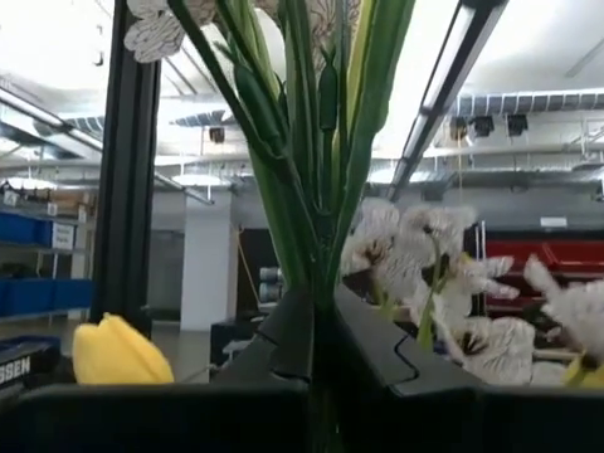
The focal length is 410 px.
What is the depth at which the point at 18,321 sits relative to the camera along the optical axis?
2.968m

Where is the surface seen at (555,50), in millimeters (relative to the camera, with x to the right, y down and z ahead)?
(2063, -1431, 3378)

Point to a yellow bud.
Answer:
[117, 352]

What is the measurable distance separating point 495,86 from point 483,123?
0.528 metres

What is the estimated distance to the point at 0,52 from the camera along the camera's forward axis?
8.426ft

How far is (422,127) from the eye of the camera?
305.0cm

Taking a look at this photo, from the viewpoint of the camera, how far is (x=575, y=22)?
120.79 inches

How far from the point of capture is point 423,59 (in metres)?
2.404

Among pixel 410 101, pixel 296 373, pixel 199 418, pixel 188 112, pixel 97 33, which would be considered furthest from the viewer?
pixel 188 112

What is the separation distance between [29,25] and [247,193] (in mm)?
2559

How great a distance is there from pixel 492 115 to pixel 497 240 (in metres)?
1.269

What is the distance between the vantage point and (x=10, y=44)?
2.512 metres

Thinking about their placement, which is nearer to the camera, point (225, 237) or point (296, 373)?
point (296, 373)

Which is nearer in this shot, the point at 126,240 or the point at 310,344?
the point at 310,344

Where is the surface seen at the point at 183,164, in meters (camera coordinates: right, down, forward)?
(-1.338, -0.699, 4.490)

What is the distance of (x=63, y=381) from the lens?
1.909 feet

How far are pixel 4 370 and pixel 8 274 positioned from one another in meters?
2.988

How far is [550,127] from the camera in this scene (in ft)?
13.518
